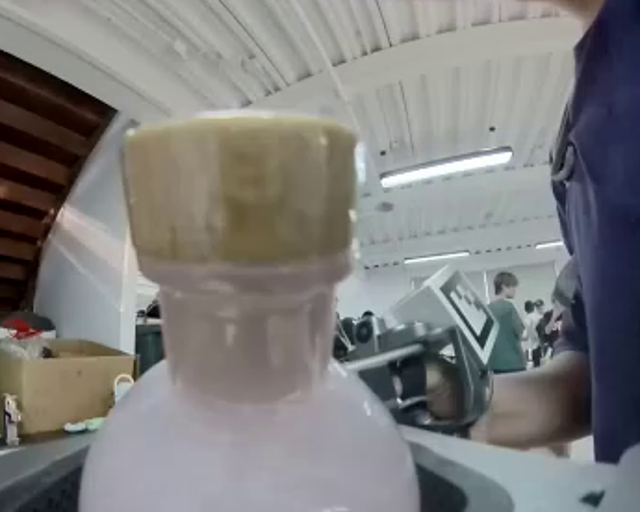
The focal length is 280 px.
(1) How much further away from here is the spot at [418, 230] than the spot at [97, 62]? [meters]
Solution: 4.20 m.
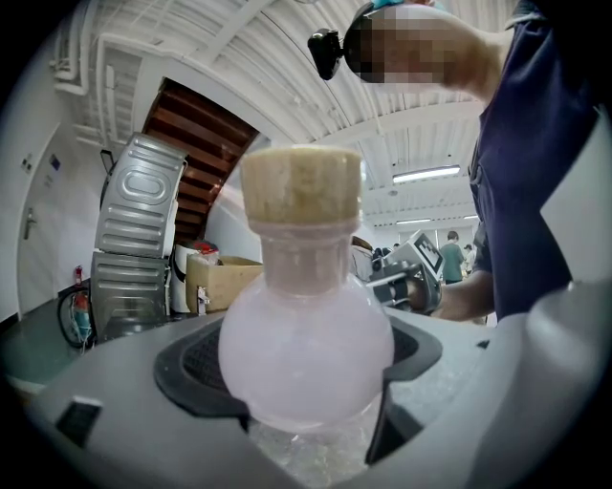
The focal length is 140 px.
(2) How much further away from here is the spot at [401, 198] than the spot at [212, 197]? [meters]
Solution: 1.67 m.
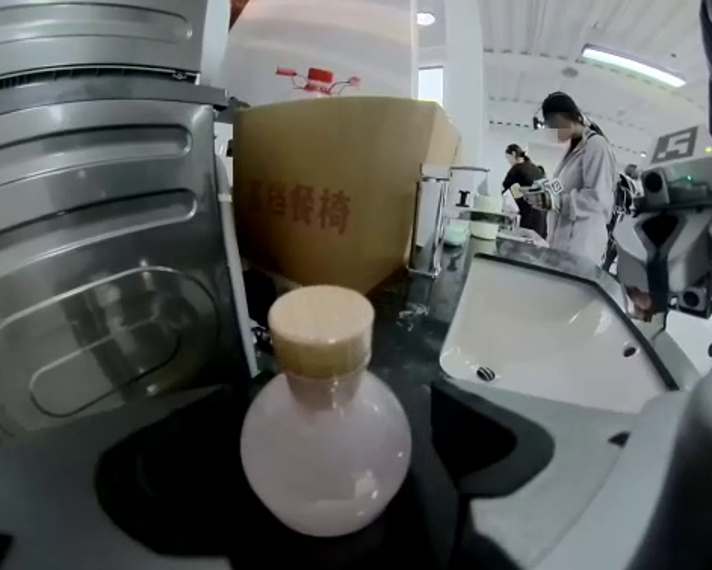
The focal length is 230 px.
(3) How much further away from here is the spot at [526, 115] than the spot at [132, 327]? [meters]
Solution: 3.29 m.
